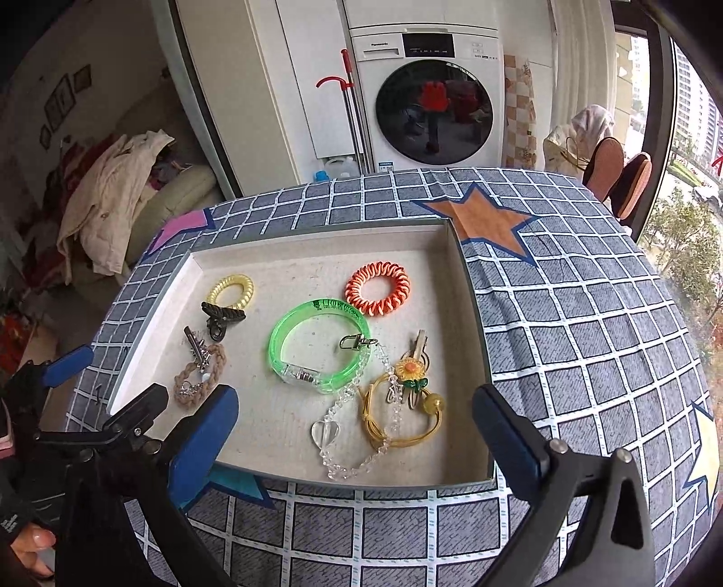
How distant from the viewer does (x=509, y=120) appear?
2.878ft

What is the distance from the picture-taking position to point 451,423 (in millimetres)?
155

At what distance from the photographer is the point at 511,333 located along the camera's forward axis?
0.19 metres

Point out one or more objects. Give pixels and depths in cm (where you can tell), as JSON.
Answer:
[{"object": "checked tablecloth", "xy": [565, 316], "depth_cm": 18.5}, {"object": "small sunflower clip", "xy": [409, 370], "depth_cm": 17.1}, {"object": "orange coil tie", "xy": [377, 289]}, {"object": "yellow cord", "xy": [393, 425]}, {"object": "shallow tray", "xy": [475, 316], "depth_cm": 16.8}, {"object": "clear bead chain", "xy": [357, 434]}]

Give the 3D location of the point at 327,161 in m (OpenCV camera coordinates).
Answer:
(-0.125, -0.703, 1.200)

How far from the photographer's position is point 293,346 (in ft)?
0.69

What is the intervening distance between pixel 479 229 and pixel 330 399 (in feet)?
0.75

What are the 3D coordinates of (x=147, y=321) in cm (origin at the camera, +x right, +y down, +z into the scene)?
(-20.8, 1.3, 22.3)

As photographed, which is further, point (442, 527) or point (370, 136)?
point (370, 136)

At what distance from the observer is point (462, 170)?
1.145ft

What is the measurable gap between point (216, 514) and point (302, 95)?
1328mm

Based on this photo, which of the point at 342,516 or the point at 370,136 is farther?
the point at 370,136

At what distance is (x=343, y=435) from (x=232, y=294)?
180 millimetres

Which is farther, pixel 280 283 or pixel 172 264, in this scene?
pixel 172 264

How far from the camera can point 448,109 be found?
0.87 metres

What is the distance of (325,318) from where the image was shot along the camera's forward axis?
0.730ft

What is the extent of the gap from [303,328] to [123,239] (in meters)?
0.99

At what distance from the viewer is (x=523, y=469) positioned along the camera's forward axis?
6.0 centimetres
